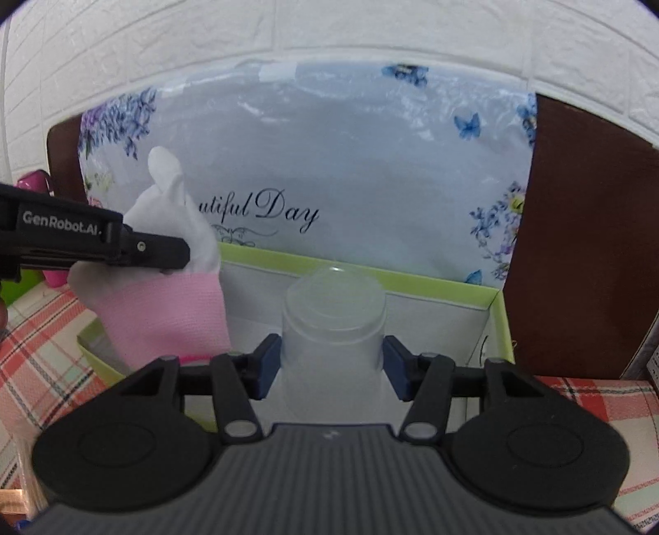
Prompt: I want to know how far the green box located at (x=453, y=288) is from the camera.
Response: 0.222 m.

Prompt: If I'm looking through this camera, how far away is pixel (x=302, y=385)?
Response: 0.127 m.

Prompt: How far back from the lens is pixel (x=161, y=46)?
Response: 0.219 m.

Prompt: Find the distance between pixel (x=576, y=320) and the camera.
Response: 0.210 m.

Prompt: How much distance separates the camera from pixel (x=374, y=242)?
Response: 0.235 m.

